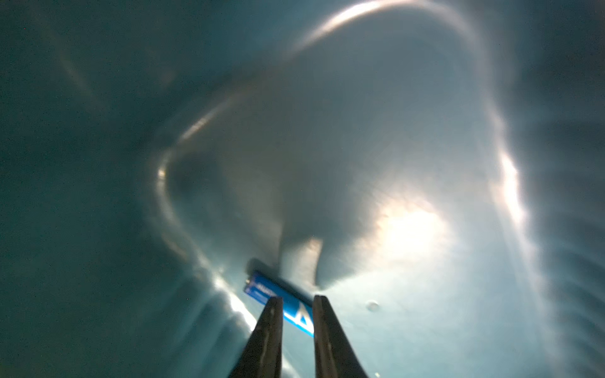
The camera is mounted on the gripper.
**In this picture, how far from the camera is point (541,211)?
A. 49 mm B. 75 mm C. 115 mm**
B.

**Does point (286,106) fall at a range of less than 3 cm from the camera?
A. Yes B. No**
B.

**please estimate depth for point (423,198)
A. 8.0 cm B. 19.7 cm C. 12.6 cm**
A.

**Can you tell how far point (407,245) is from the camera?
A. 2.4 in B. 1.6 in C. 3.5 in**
C.

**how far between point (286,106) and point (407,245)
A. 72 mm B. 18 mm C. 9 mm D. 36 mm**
A.

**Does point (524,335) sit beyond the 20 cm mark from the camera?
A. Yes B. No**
B.

